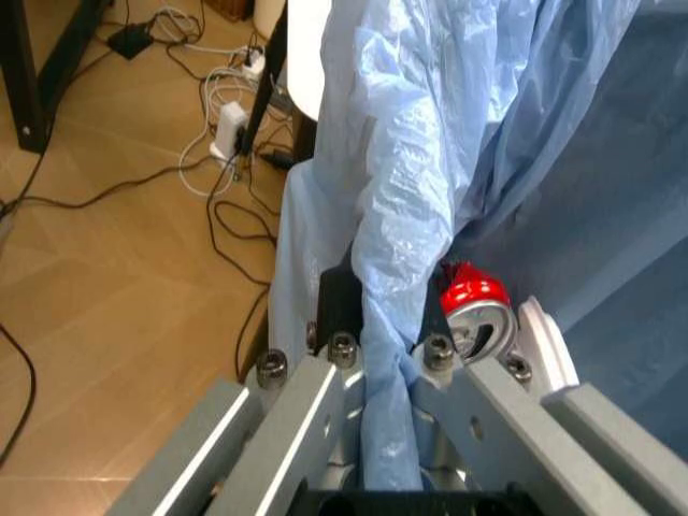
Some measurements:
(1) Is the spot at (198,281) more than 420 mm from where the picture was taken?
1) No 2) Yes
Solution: 2
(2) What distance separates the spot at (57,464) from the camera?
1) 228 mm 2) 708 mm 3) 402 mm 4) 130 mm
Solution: 2
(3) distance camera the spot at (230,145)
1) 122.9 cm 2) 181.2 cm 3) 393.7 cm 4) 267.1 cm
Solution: 1
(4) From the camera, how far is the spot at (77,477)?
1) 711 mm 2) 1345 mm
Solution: 1
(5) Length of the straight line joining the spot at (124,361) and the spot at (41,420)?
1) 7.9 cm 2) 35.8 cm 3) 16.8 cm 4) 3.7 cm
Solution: 3
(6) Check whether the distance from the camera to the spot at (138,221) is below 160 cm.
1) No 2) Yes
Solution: 2
